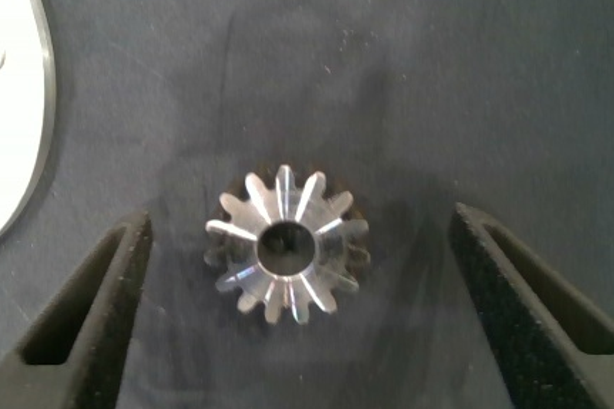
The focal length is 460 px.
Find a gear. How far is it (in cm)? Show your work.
Pixel: (289, 252)
Edge pixels: (287, 166), (287, 307)
Span in the image = 307 - 166 = 141 px
Actual span ≈ 3.5 cm
Distance = focal length * actual span / span in the image = 460 * 3.5 / 141 = 11.4 cm
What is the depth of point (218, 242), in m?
0.116
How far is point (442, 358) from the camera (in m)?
0.155
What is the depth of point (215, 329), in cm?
15.6
